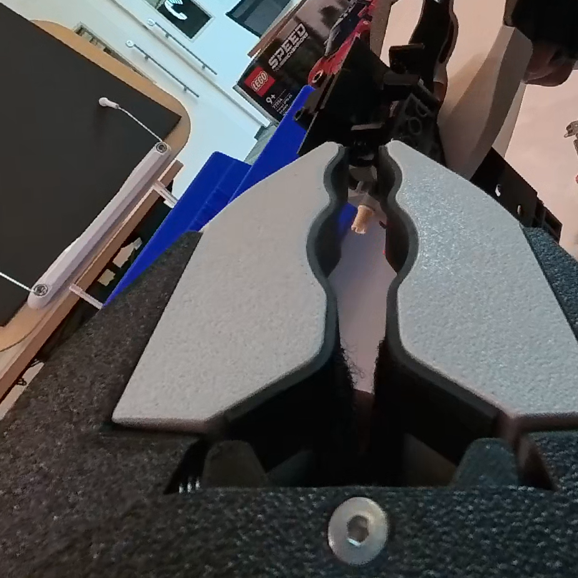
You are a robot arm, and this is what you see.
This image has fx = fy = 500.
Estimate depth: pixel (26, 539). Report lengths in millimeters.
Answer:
~65 millimeters
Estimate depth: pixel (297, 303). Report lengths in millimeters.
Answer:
~83 millimeters
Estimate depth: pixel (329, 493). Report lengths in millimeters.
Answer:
~59 millimeters
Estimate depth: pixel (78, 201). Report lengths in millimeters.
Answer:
~563 millimeters
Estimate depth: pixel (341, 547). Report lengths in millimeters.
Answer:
~56 millimeters
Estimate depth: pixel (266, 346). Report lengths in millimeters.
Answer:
~78 millimeters
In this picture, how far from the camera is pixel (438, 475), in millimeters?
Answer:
~205 millimeters
